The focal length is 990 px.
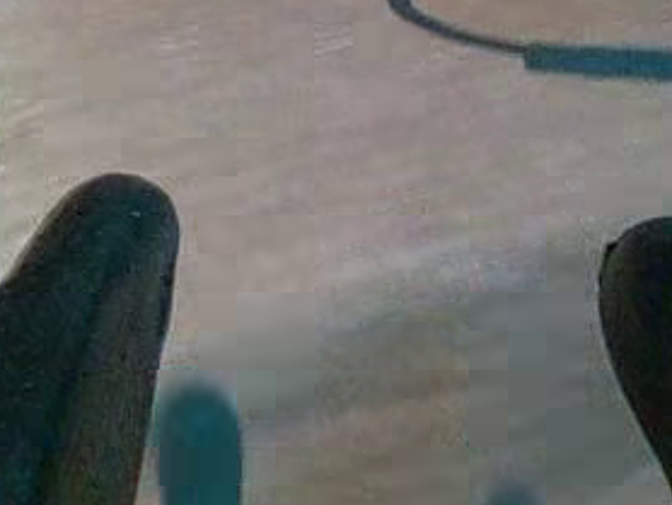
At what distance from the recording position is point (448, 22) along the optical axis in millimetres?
235

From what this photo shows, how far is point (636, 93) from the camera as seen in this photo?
0.199 meters

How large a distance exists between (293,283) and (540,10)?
11.3cm

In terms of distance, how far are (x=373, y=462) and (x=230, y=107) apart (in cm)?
8.3

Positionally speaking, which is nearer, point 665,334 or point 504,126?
point 665,334

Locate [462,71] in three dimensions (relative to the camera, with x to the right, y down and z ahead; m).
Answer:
(0.028, -0.041, 0.214)

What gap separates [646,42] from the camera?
8.49 inches

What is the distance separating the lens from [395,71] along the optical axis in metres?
0.217

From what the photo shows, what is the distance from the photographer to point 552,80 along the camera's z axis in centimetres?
20.6

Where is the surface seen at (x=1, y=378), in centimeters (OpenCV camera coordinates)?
(-2.3, 0.9, 6.9)

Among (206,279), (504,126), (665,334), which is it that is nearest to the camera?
(665,334)

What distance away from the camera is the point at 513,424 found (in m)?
0.185

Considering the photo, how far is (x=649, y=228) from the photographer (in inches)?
3.88

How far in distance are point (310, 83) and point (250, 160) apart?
0.034m

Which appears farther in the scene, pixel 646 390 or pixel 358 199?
pixel 358 199

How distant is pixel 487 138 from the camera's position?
190mm

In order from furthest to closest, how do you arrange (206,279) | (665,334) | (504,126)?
(504,126)
(206,279)
(665,334)

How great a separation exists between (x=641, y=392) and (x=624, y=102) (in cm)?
10.8

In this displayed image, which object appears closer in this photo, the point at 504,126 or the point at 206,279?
the point at 206,279

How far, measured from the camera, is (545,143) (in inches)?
7.36

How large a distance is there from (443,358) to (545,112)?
0.059 m

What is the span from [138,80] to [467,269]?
102mm

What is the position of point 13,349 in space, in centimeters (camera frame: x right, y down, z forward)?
(-2.3, 0.7, 7.1)
